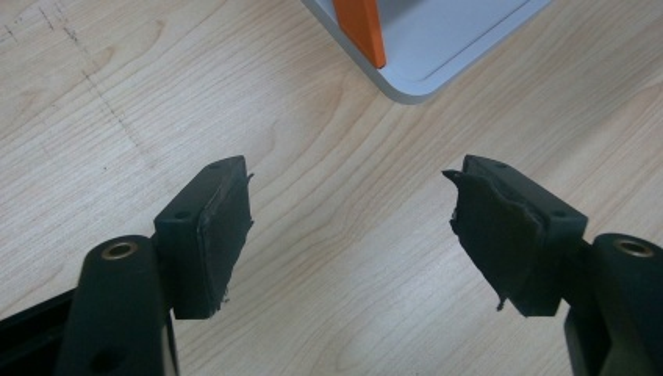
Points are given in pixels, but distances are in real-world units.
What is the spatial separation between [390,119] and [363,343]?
0.132m

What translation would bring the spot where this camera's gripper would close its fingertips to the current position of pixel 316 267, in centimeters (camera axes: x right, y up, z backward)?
(-1.3, -4.8, -8.0)

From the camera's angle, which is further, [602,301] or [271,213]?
[271,213]

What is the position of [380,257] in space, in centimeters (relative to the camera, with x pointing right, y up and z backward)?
(2.8, -3.9, -19.3)

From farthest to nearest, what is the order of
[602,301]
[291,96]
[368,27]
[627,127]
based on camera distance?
[627,127] → [291,96] → [368,27] → [602,301]

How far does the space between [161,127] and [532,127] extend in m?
0.233

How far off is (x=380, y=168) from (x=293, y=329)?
0.103 meters

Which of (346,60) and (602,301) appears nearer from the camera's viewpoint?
(602,301)

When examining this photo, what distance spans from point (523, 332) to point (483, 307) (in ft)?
0.087

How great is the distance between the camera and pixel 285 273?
0.608 feet

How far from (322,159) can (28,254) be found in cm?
16.2

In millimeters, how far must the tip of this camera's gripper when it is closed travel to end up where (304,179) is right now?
93

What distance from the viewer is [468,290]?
0.638 feet

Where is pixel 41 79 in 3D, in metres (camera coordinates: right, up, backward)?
(-0.168, 0.063, -0.195)

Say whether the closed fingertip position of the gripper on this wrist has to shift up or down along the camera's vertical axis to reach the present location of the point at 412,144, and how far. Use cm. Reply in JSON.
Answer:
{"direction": "up", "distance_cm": 2.2}

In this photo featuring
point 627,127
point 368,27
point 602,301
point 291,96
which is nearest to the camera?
point 602,301

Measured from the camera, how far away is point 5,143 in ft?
0.604

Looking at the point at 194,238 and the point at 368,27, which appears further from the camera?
the point at 368,27

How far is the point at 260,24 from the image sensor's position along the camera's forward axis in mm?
219

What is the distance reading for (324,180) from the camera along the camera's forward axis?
200 millimetres

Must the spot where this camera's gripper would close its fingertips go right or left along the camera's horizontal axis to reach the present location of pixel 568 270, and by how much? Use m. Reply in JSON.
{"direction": "right", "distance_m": 0.047}

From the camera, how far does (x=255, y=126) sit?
203 mm

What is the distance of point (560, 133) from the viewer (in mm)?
225

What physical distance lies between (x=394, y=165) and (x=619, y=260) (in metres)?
0.147

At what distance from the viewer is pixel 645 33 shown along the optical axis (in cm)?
25.3

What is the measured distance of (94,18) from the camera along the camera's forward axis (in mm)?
207

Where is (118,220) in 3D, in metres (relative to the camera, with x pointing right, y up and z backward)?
(-0.115, -0.017, -0.182)
